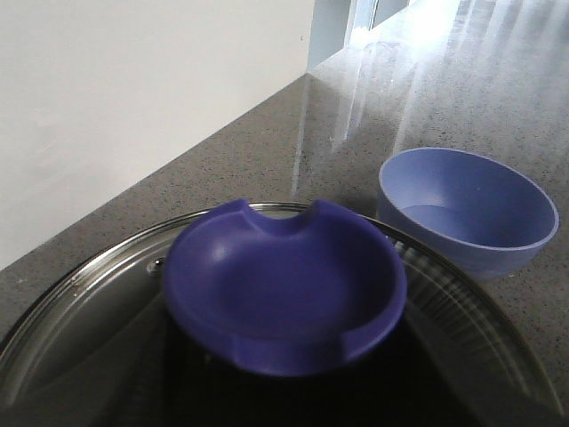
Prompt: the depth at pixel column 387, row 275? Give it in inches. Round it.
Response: Approximately 4 inches.

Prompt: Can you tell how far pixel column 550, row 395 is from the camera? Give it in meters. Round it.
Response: Approximately 0.14 meters.

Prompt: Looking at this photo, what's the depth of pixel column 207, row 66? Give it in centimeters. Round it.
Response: Approximately 50 centimeters.

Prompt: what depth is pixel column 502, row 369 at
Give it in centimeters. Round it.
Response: Approximately 14 centimeters.

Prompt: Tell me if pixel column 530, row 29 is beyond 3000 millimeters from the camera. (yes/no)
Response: No.

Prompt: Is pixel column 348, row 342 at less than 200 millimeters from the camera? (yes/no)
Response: Yes.

